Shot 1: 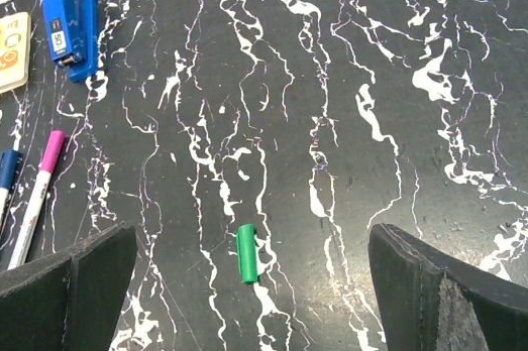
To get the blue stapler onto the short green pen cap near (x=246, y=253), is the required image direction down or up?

Down.

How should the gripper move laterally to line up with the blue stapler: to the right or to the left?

Left.

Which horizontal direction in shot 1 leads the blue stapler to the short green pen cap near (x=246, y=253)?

Right.

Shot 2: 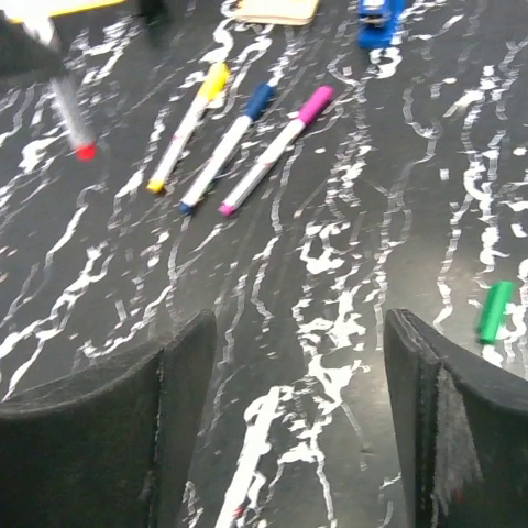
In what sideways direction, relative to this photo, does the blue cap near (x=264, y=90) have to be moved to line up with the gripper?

Right.

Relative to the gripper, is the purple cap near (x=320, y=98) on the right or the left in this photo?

Right.

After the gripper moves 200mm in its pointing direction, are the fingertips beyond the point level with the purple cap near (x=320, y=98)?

No.

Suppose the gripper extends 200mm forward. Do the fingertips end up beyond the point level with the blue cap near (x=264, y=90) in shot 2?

No.

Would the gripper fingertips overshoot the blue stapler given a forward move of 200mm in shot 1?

No.

